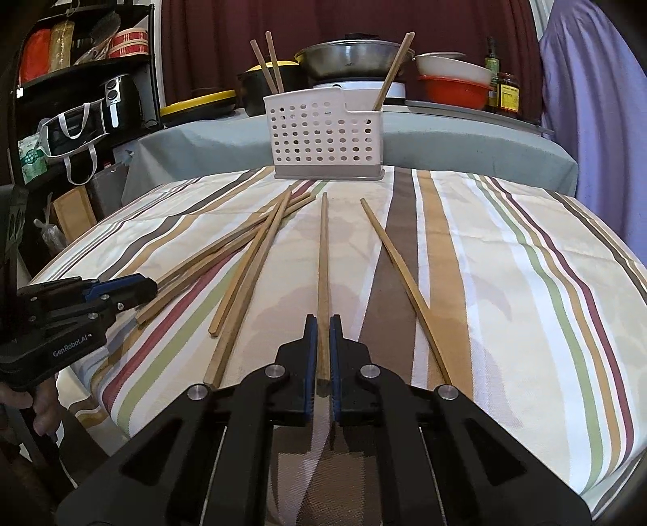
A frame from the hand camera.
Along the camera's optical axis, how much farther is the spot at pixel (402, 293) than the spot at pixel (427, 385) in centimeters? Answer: 5.4 centimeters
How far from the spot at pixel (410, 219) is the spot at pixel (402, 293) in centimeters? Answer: 11.6 centimeters
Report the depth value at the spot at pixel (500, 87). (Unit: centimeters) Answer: 40.7 centimeters
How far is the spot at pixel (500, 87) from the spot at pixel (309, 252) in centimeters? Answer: 68.8 centimeters
